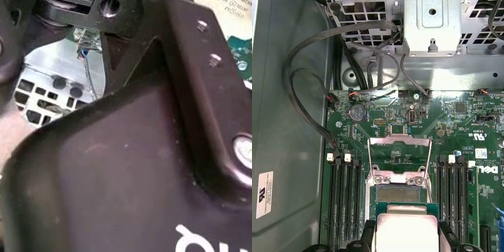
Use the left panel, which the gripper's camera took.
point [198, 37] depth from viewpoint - 75 mm
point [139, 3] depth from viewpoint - 101 mm
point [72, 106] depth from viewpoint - 340 mm
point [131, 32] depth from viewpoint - 106 mm
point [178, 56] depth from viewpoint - 72 mm
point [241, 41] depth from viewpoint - 264 mm
